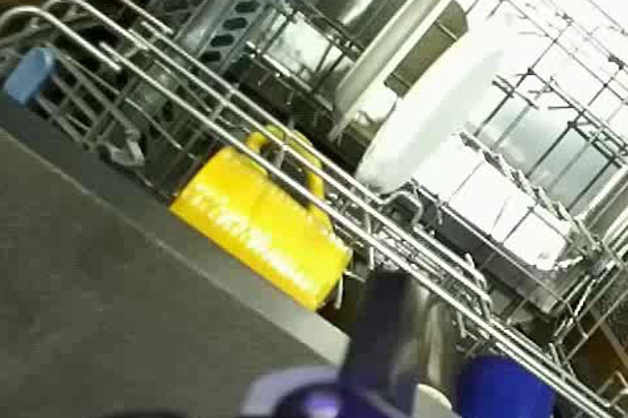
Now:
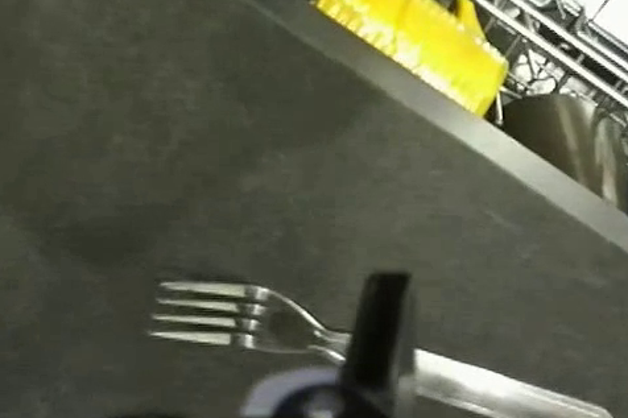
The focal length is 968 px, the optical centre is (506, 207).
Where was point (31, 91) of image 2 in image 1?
out of view
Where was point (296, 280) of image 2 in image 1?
out of view
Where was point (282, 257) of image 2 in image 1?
out of view
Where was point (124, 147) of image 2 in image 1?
out of view
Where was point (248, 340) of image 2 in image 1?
out of view
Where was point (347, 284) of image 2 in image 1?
out of view
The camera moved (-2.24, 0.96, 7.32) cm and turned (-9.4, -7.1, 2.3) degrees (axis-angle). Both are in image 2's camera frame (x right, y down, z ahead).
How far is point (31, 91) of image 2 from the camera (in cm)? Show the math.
Match in image 1: out of view, so can't triangulate
Depth by eye: about 31.2 cm
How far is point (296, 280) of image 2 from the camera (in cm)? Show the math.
Match in image 1: out of view, so can't triangulate
Depth by eye: about 34.2 cm
